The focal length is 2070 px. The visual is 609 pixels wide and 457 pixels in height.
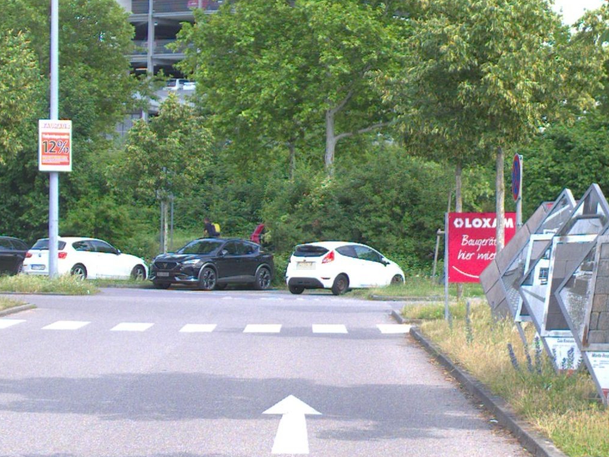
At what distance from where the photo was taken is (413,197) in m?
65.3

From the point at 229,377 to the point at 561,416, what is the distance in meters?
6.40

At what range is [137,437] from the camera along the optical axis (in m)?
14.8

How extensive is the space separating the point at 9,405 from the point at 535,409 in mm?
4465

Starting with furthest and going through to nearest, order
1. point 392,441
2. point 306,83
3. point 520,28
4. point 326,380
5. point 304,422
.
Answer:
point 306,83 → point 520,28 → point 326,380 → point 304,422 → point 392,441

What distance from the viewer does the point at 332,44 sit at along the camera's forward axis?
245 ft

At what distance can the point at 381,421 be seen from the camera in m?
16.3

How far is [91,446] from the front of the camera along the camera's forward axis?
1426 cm

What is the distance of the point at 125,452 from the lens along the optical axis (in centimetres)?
1377

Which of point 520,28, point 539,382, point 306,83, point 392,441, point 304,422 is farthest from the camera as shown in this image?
point 306,83

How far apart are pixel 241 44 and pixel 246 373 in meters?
55.4

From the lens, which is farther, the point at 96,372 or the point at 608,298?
the point at 96,372

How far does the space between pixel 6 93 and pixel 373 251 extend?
22.6 metres

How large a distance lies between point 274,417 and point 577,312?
100 inches

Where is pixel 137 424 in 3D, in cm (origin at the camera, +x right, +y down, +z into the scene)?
(-128, 148, 1579)

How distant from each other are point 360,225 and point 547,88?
130 ft

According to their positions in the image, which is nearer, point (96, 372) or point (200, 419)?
point (200, 419)

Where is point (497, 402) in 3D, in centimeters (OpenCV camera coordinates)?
(166, 149, 1777)

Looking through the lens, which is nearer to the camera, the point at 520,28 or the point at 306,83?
the point at 520,28

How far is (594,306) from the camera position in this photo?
53.5 feet

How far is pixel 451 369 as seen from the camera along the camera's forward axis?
22.2 m

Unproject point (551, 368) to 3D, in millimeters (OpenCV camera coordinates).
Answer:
(2077, 1167, 17330)

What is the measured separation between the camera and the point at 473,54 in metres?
26.5
